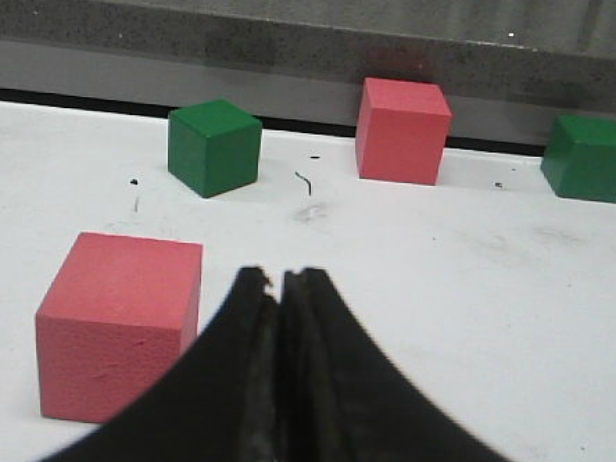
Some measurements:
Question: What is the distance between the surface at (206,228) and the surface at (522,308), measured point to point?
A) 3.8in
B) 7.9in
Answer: B

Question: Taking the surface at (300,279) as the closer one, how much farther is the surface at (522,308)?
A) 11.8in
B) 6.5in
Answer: A

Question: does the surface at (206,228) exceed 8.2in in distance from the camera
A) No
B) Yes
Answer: B

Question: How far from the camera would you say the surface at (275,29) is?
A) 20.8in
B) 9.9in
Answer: A

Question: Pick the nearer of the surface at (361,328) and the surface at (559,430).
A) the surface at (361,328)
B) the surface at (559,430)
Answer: A

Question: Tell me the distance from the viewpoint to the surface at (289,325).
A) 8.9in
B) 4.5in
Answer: B

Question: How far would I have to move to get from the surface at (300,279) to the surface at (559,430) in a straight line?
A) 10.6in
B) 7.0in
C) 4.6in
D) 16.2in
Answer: A

